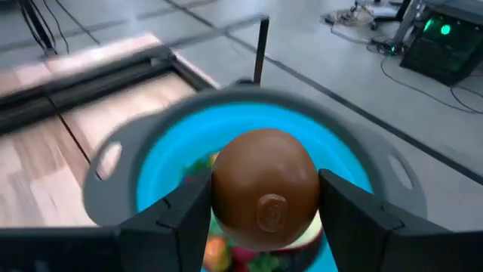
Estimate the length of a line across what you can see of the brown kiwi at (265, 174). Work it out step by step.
Real size ≈ 4.8 cm
Endpoints: (265, 128), (265, 250)
Size in pixels = 250 - 128 = 122 px
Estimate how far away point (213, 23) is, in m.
2.659
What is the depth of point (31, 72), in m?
0.450
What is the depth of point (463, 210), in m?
1.284
